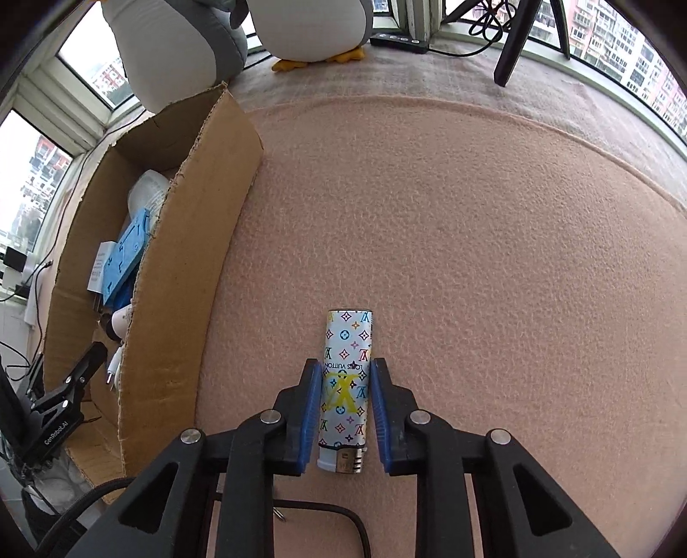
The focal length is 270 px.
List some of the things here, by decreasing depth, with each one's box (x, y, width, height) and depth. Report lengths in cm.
- clear plastic container: [128, 170, 42, 61], 14.3 cm
- blue plastic case: [102, 208, 47, 98], 12.6 cm
- white bottle: [111, 304, 22, 36], 12.2 cm
- brown cardboard box: [44, 85, 219, 399], 11.3 cm

